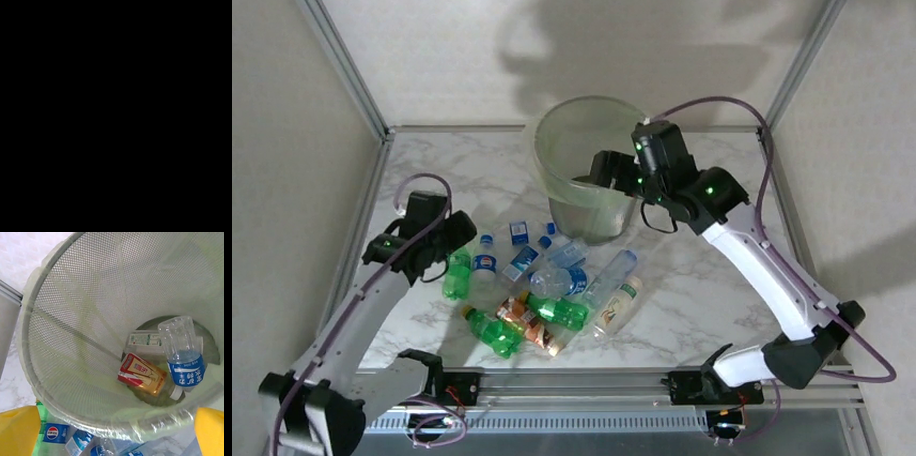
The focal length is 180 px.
the white-labelled bottle @ 144,340 offset from the fingertips along pointing direction ... 29 cm
fingertip plane to the orange-red labelled bottle @ 142,374 ... 24 cm
gripper lateral delta to the orange-red labelled bottle @ 142,374 ... right: 5 cm
the white-labelled bottle @ 144,340 offset left or right of the gripper ... right: 6 cm
